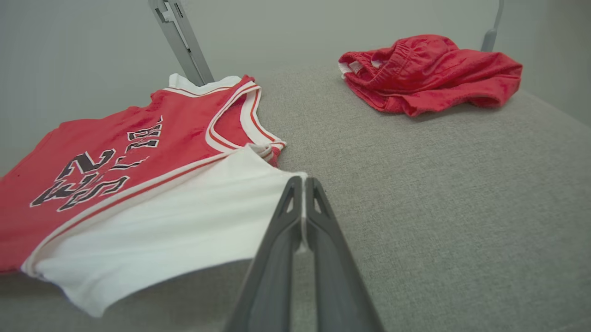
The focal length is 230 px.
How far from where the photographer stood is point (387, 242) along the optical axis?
151 mm

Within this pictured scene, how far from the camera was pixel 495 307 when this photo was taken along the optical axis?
0.12 meters

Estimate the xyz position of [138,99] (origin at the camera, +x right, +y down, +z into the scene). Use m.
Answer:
(-0.508, -0.213, 0.717)

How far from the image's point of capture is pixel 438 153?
19.5cm

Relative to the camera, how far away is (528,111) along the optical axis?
0.707ft

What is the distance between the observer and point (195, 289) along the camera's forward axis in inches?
6.18

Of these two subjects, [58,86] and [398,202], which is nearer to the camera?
[398,202]

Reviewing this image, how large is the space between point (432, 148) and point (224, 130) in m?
0.22

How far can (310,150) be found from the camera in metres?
0.23

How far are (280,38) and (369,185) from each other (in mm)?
638

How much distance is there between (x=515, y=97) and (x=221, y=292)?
0.34m

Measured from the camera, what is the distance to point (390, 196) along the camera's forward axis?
0.17m

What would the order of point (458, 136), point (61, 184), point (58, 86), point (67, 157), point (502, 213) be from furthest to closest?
point (58, 86), point (67, 157), point (61, 184), point (458, 136), point (502, 213)

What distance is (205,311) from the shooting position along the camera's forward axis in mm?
147

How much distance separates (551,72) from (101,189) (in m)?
1.09

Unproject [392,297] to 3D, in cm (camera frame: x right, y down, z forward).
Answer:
(5.5, 7.5, 12.9)

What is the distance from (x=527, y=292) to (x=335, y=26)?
739 millimetres

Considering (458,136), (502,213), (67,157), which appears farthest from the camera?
(67,157)

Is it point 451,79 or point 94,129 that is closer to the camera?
point 451,79

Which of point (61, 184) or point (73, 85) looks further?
point (73, 85)

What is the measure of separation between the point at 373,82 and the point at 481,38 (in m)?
0.82

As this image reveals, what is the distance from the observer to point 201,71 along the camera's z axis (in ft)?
2.30

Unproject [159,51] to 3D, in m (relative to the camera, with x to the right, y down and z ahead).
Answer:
(-0.398, -0.332, 0.646)
